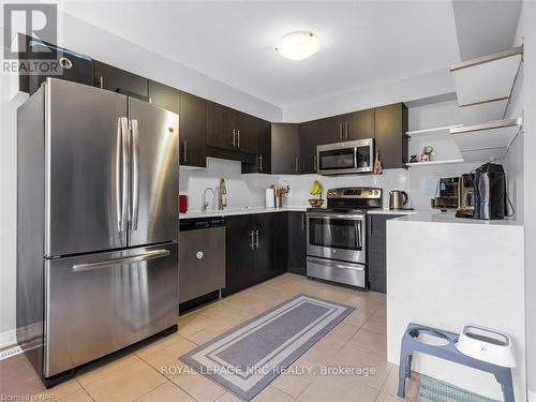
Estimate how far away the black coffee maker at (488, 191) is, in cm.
178.4
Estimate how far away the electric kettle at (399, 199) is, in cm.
348.2
